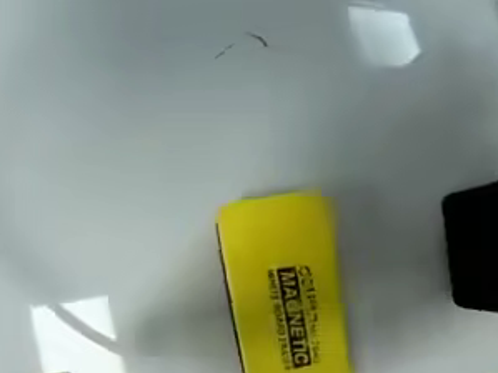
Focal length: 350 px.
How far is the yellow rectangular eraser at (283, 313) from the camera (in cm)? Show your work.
Physical size ≈ 4.8 cm
Edge pixels: (234, 320), (342, 305)
Apparent size = √((342 - 234)² + (320 - 305)²) = 109 px
Depth = focal length · physical size / apparent size = 350 · 4.8 / 109 = 15.4 cm
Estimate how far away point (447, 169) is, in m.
0.20
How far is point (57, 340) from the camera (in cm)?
15.1
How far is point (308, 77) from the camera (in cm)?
18.6
